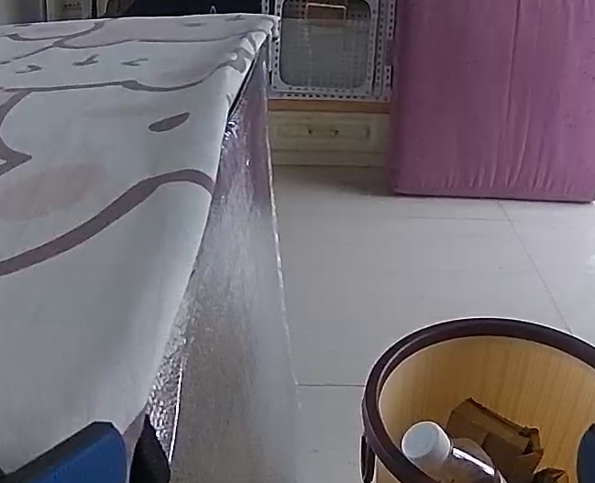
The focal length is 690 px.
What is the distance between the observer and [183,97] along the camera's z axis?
0.423m

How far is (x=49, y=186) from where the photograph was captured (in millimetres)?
300

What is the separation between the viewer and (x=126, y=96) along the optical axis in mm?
439

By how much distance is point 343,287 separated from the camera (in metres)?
1.666

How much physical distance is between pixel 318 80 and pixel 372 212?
19.78 inches

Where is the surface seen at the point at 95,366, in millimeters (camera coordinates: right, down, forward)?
(-57, 34, 184)

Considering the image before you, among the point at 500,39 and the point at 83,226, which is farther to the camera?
the point at 500,39

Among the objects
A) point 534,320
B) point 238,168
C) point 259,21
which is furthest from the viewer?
point 534,320

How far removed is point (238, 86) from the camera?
453 millimetres

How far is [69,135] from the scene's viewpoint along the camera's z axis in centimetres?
37.0

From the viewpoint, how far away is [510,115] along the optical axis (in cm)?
201.9

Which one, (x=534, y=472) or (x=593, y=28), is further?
(x=593, y=28)

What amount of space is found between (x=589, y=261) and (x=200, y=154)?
173.5cm

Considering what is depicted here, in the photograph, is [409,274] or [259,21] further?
[409,274]

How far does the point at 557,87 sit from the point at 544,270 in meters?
0.612

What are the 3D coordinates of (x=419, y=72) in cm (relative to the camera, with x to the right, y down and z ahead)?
(35.7, -50.3, 197.9)

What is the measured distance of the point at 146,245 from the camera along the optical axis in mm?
247

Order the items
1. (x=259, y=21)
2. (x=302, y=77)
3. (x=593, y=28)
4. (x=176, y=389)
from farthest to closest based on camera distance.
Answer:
1. (x=302, y=77)
2. (x=593, y=28)
3. (x=259, y=21)
4. (x=176, y=389)

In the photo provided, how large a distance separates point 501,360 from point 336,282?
1056 millimetres

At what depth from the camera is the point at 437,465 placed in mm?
467

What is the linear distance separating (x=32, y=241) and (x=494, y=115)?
6.371ft

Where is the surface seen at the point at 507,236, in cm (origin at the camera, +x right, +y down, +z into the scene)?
(61.1, -1.8, 194.3)

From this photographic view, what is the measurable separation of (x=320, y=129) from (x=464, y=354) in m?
1.737
